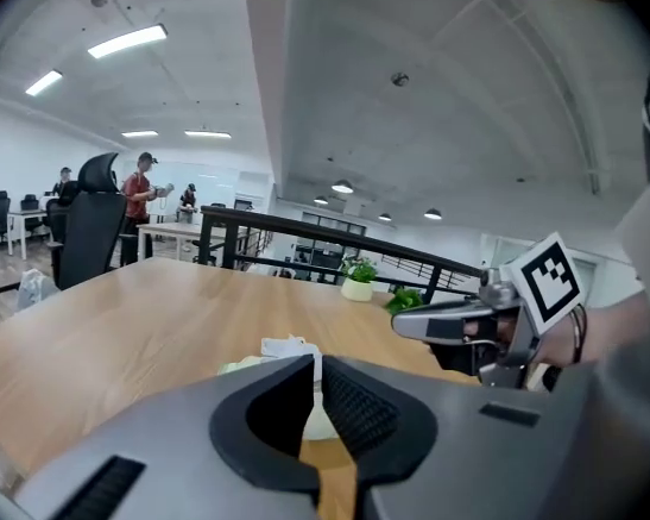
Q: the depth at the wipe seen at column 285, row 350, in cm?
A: I'd estimate 24.0 cm.
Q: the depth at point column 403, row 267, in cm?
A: I'd estimate 689.9 cm.
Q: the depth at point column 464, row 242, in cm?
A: I'd estimate 509.8 cm.
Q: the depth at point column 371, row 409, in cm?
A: I'd estimate 6.1 cm.
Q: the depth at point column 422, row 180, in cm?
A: I'd estimate 486.8 cm.
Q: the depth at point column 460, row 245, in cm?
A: I'd estimate 516.7 cm.
